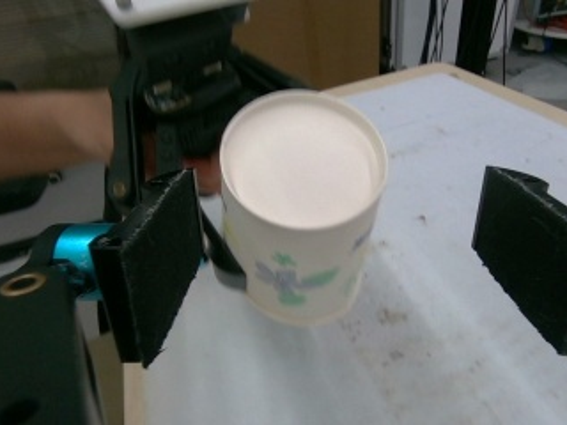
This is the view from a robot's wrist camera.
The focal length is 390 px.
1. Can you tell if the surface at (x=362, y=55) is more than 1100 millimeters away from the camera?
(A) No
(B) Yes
(B)
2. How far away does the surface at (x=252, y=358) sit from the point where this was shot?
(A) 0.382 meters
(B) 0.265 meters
(B)
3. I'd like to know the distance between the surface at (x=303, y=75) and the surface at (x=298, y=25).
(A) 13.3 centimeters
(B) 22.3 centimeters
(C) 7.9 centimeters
(B)
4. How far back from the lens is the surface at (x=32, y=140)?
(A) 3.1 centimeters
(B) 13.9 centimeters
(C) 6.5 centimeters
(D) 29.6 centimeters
(D)
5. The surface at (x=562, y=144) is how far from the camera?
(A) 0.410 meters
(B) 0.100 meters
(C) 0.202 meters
(A)
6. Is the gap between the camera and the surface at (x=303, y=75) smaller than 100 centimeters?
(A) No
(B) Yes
(A)
